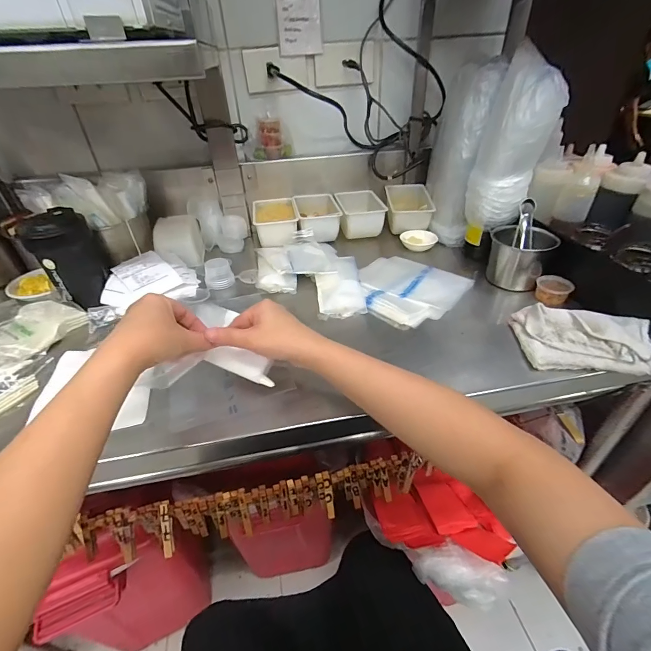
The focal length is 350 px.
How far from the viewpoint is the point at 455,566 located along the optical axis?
0.52 meters

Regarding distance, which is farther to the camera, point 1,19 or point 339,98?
point 339,98

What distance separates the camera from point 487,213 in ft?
1.98

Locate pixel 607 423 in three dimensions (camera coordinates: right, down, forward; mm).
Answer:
(489, 171, 605)

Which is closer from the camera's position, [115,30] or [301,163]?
[115,30]

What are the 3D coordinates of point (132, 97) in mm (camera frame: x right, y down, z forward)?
(-367, -434, 665)

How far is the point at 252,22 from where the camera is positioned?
0.63 meters

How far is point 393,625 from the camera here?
49.1 cm

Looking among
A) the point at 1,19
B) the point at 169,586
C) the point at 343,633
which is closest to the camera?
the point at 1,19

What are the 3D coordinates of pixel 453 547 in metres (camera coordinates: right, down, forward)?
(0.195, 0.336, 0.530)

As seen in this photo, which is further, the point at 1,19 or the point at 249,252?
the point at 249,252

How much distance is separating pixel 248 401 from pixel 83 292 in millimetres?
354

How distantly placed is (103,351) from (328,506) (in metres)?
0.39

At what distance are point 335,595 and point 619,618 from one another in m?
0.45

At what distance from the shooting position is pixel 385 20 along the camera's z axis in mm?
672

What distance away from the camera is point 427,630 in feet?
1.55

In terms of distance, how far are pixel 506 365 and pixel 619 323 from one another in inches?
7.16

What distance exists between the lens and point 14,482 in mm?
214

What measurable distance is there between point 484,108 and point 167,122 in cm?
59.2

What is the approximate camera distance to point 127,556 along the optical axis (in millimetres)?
480

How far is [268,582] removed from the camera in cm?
99.5

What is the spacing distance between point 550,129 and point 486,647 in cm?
83.3

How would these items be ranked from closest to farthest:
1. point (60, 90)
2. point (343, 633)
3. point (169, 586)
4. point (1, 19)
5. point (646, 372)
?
1. point (1, 19)
2. point (646, 372)
3. point (343, 633)
4. point (60, 90)
5. point (169, 586)
